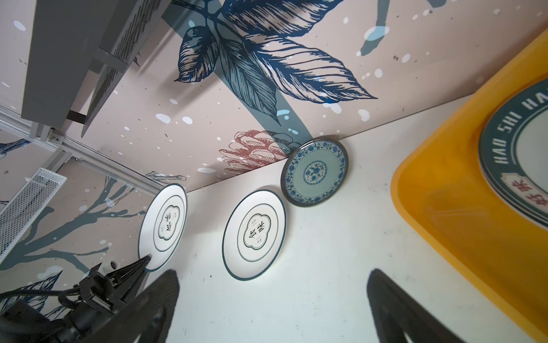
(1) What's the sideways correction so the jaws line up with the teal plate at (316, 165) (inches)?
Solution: 3.8in right
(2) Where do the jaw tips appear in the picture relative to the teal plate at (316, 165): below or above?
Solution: below
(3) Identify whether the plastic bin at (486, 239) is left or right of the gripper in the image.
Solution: right
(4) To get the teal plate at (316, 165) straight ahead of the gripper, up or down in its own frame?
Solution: down
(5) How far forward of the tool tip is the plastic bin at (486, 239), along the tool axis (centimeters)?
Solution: 9.0cm
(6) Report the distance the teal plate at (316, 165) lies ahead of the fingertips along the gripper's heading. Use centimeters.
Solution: 30.5cm
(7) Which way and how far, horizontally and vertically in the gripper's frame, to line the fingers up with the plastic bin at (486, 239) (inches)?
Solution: 9.2in right; 2.8in down
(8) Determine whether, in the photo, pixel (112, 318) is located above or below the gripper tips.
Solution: below
